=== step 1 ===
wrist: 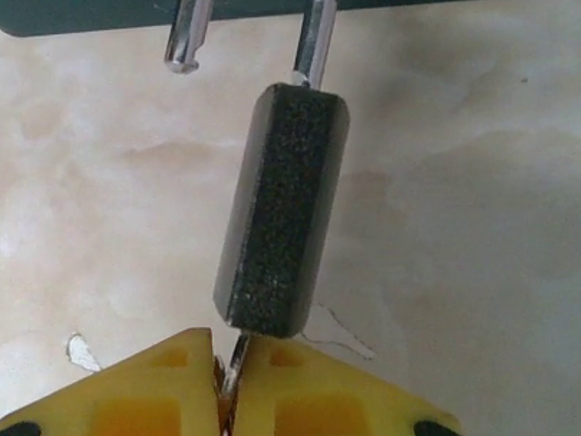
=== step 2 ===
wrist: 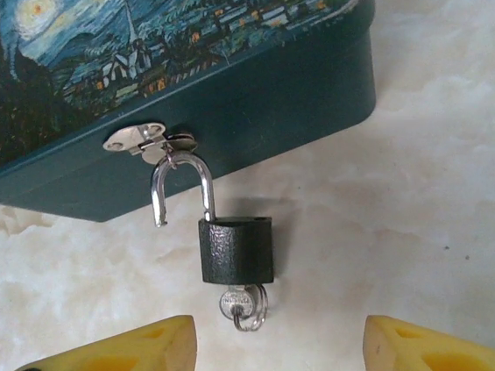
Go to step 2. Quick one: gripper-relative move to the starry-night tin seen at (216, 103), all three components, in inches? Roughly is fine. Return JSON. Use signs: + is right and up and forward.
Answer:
{"right_in": -1, "up_in": 2, "forward_in": 2}
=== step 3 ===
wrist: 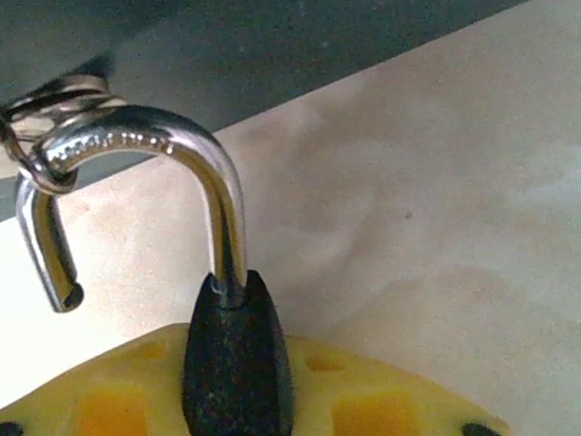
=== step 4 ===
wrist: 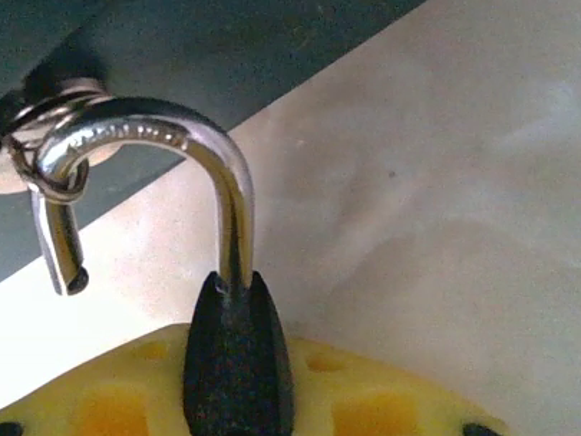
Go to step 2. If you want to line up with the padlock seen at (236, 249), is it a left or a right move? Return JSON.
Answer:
{"answer": "left"}
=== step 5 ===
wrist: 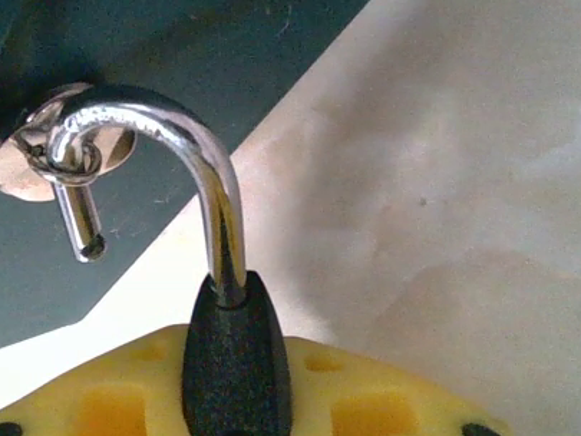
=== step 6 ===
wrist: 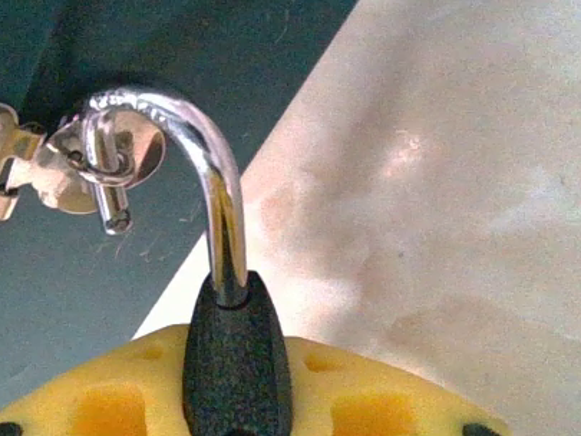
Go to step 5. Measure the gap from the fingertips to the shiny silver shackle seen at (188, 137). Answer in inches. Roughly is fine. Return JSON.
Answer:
{"answer_in": 2}
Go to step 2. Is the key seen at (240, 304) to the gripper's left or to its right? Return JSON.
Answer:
{"answer": "left"}
